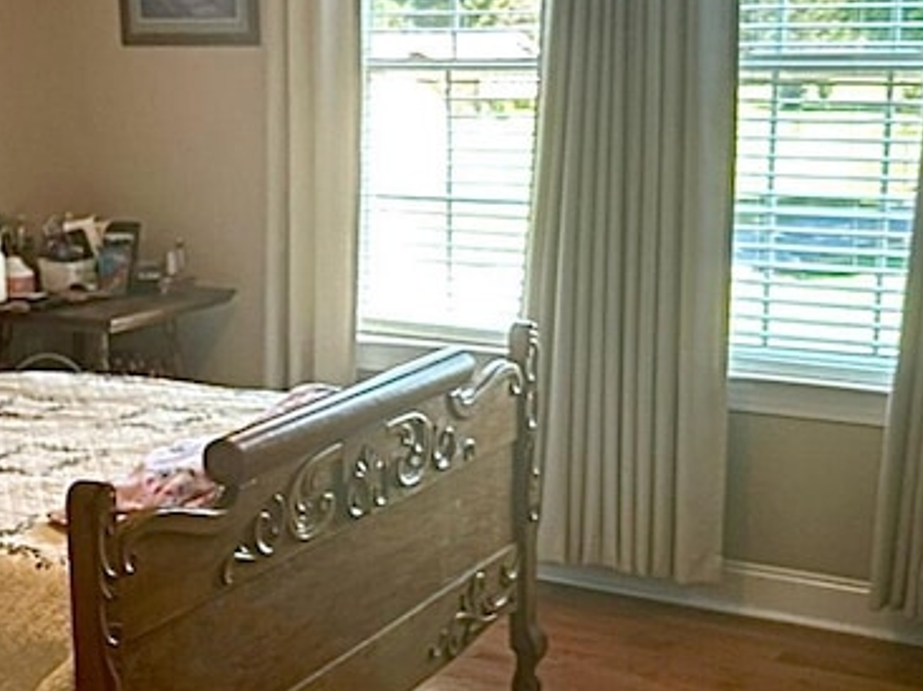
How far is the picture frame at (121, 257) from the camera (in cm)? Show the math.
Endpoints: (122, 219), (113, 294)
Physical span ≈ 22.5 cm
Span in the image = √((122 − 113)² + (294 − 219)²) = 76 px
Focal length ≈ 1560 px
Depth = focal length × physical span / span in the image = 1560 × 22.5 / 76 = 461.8 cm
